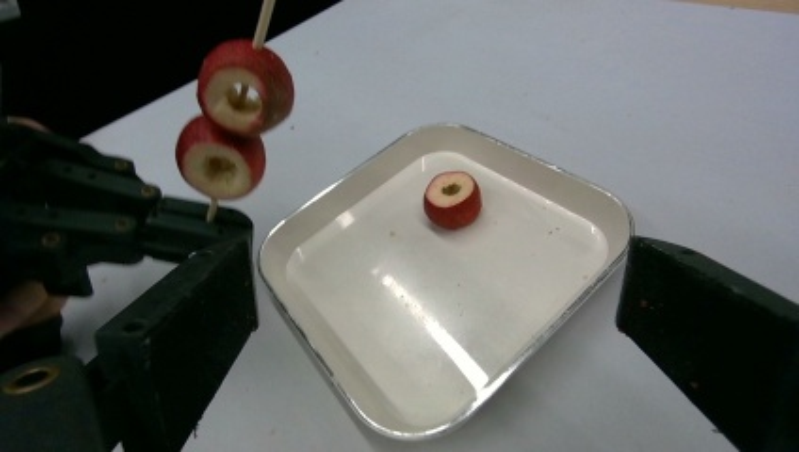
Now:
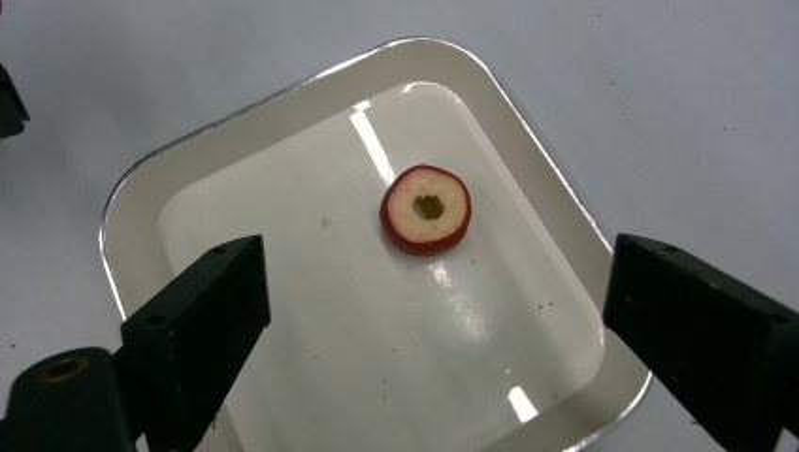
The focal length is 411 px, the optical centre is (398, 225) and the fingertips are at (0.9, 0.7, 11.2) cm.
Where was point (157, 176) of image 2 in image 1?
[283, 240]
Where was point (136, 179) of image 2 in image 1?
[273, 242]
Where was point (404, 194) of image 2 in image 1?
[435, 188]
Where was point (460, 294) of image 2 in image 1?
[491, 242]
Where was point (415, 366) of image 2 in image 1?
[476, 289]
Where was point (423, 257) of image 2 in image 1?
[460, 228]
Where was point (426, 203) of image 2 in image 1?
[449, 189]
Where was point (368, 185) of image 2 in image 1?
[415, 207]
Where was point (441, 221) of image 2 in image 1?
[460, 192]
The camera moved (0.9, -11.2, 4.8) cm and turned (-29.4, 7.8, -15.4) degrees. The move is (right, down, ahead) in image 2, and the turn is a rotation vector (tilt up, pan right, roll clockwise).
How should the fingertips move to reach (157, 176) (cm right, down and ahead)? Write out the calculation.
Match in image 1: (283, 240)
Lens distortion: small
Corrected for the turn = (283, 240) rotated by (29.4, -7.8, 15.4) degrees = (229, -40)
Disparity in y = -40 − 176 = -216 px
Pixels from centre = -40 − 225 = -265 px
Depth = (focal length × move down − pixels from centre × move ahead) ÷ disparity = (411 × (-11.2) − (-265) × 4.8) ÷ (-216) = (-4603.2 − (-1272)) ÷ (-216) = -3331.2 ÷ (-216) = 15.4 cm
Right of the camera = (x − centre x) × depth ÷ focal length = (157 − 398) × 15.4 ÷ 411 = -9.0 cm
Down from the camera = (y − centre y) × depth ÷ focal length = (176 − 225) × 15.4 ÷ 411 = -1.8 cm
Offset = (right, down, depth) − fingertips = (-9.0, -1.8, 15.4) − (0.9, 0.7, 11.2) = (-9.9, -2.5, 4.2) cm
Between the fingers? no
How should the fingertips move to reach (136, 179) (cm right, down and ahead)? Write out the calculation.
Match in image 1: (273, 242)
Lens distortion: small
Corrected for the turn = (273, 242) rotated by (29.4, -7.8, 15.4) degrees = (216, -41)
Disparity in y = -41 − 179 = -220 px
Pixels from centre = -41 − 225 = -266 px
Depth = (focal length × move down − pixels from centre × move ahead) ÷ disparity = (411 × (-11.2) − (-266) × 4.8) ÷ (-220) = (-4603.2 − (-1276.8)) ÷ (-220) = -3326.4 ÷ (-220) = 15.1 cm
Right of the camera = (x − centre x) × depth ÷ focal length = (136 − 398) × 15.1 ÷ 411 = -9.6 cm
Down from the camera = (y − centre y) × depth ÷ focal length = (179 − 225) × 15.1 ÷ 411 = -1.7 cm
Offset = (right, down, depth) − fingertips = (-9.6, -1.7, 15.1) − (0.9, 0.7, 11.2) = (-10.5, -2.4, 3.9) cm
Between the fingers? no
